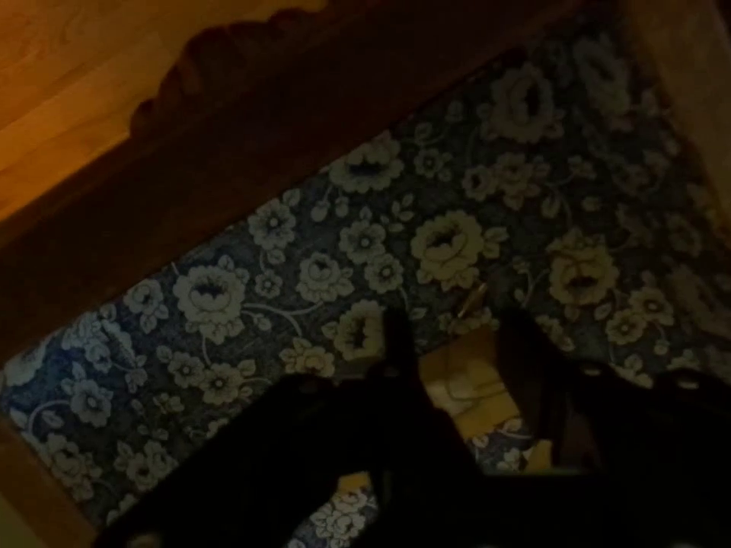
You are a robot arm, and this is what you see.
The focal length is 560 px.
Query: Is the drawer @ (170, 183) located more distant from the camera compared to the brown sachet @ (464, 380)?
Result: No
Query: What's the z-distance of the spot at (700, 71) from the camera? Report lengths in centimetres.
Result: 10.4 centimeters
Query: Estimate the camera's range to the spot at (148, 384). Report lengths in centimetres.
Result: 17.4 centimeters
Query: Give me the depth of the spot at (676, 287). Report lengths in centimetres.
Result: 15.3 centimeters
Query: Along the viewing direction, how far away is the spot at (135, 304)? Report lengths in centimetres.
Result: 17.0 centimeters
